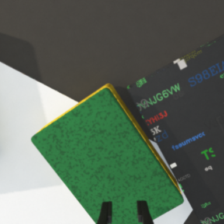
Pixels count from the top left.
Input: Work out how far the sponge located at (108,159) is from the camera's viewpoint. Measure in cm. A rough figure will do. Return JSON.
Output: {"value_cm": 17}
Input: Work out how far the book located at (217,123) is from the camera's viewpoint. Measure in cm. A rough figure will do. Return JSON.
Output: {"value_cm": 17}
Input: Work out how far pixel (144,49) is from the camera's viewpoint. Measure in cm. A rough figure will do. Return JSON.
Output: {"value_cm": 18}
